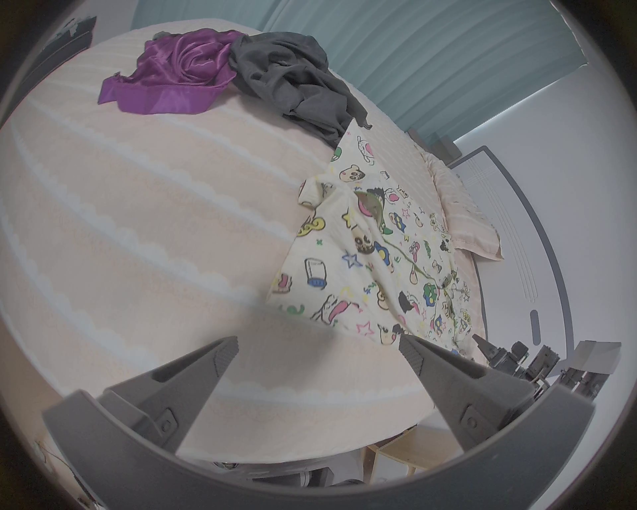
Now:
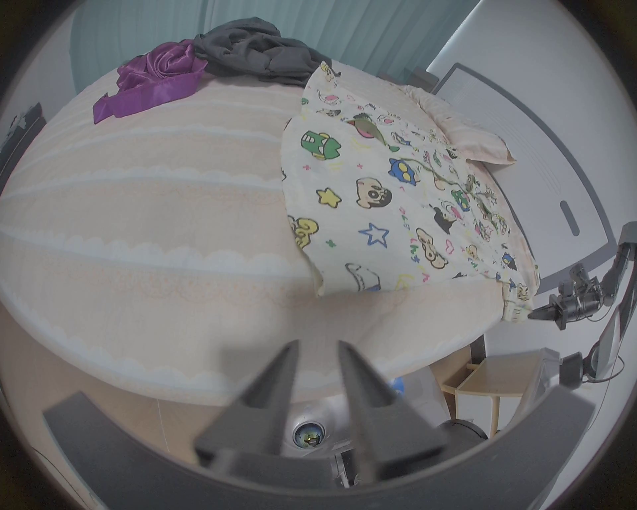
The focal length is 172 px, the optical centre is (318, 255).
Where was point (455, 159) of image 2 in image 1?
[444, 251]
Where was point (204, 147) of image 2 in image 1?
[183, 209]
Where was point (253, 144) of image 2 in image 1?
[237, 219]
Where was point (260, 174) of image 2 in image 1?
[231, 268]
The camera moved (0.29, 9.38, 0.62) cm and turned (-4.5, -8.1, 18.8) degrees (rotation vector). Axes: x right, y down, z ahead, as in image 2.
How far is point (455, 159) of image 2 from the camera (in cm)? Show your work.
Same point in image 1: (444, 251)
Lens distortion: too large to triangulate
Estimated depth ≈ 37.8 cm
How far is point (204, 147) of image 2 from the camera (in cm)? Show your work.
Same point in image 1: (183, 209)
Lens distortion: too large to triangulate
Estimated depth ≈ 13.4 cm
